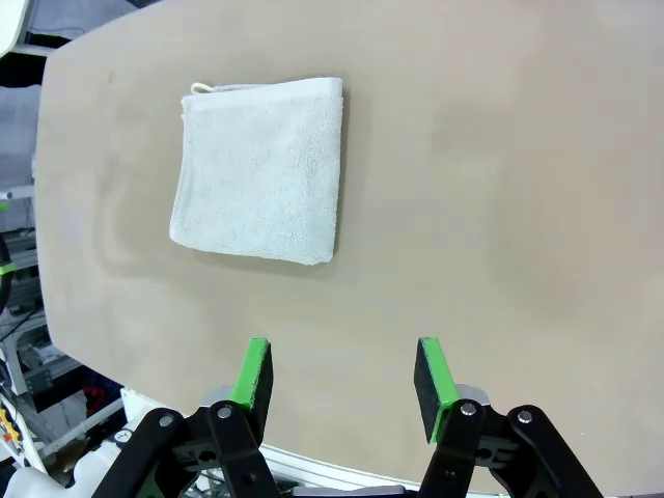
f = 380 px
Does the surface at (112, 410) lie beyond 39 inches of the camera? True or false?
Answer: true
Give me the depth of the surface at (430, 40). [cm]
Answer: 30.7 centimeters
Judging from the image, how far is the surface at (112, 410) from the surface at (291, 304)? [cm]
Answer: 190.4 centimeters
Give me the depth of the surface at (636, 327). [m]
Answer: 0.284 meters
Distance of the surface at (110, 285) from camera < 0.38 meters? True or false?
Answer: false
